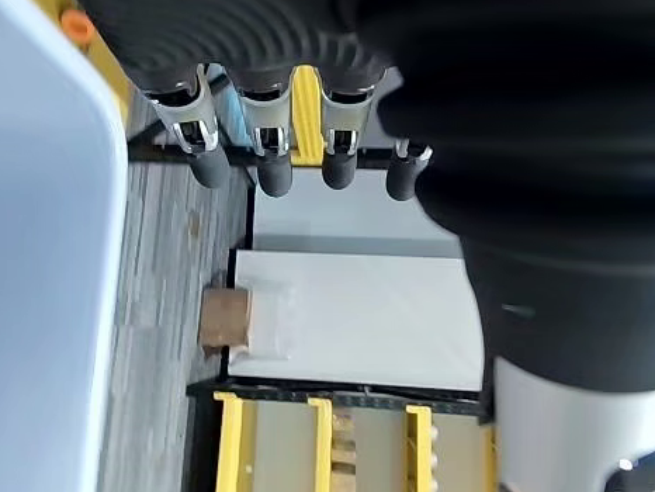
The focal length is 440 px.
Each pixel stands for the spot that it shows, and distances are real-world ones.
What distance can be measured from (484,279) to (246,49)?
0.06 m

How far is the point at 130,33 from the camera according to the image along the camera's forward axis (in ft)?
0.27

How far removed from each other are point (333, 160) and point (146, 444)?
104.5 centimetres

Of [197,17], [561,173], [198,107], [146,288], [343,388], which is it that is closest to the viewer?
[561,173]

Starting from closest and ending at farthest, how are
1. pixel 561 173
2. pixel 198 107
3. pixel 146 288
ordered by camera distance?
pixel 561 173 → pixel 198 107 → pixel 146 288

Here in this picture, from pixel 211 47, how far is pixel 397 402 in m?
1.37

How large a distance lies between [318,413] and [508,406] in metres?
1.32

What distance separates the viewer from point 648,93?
4.9 centimetres

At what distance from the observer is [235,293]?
4.405 feet

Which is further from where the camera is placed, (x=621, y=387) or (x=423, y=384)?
(x=423, y=384)

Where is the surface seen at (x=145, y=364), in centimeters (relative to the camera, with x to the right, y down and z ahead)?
(-42.8, 28.0, 99.0)

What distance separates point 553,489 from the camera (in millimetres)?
66

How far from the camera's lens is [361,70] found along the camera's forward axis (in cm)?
9.5

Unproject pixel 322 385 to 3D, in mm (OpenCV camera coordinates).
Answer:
(-17, 471, 1443)

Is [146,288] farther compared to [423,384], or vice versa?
[423,384]

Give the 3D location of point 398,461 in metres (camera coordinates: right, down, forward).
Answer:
(0.218, 0.666, 1.323)

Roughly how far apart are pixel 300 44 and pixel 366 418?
54.85 inches

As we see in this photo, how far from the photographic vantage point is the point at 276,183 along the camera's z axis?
182mm

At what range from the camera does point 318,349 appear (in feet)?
4.92

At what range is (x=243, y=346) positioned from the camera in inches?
57.51

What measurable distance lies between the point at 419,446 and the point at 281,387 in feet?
1.49

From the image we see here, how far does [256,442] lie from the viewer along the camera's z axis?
1.31 m

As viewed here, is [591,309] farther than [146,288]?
No
